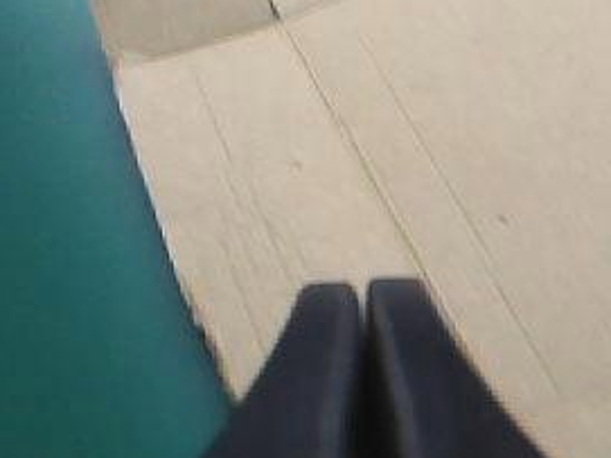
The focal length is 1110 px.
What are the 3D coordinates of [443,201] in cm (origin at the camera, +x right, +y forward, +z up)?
(6.3, 50.9, 1.2)

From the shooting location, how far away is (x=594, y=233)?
1.576 ft

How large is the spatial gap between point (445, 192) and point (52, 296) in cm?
18.8

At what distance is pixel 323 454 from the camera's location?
0.281 feet

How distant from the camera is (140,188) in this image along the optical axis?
22.04 inches

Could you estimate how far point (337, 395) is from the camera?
94 mm

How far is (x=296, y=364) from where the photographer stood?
0.10 meters

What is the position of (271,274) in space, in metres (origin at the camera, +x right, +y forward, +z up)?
(-0.015, 0.508, -0.020)

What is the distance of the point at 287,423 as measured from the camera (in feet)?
0.30

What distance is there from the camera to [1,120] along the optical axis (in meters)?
0.61

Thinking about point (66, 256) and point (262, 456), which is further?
point (66, 256)

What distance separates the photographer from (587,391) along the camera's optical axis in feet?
1.45

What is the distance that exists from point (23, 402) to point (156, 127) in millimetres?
154

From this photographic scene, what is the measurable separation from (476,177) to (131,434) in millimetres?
187

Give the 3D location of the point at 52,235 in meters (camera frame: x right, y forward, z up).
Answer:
(-0.123, 0.555, -0.002)

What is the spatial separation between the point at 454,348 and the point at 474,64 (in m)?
0.47

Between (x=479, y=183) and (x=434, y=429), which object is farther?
(x=479, y=183)

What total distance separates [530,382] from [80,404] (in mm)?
190

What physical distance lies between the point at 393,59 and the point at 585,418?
0.21 meters

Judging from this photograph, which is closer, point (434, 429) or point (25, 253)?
point (434, 429)

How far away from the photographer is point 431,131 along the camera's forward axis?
53.5 centimetres
